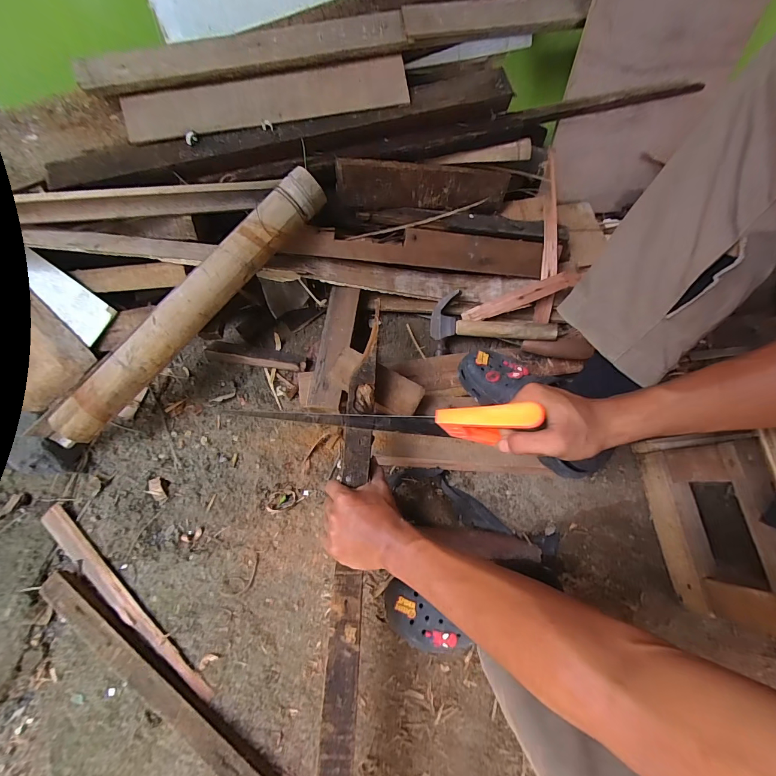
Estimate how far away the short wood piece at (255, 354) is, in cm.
66.5
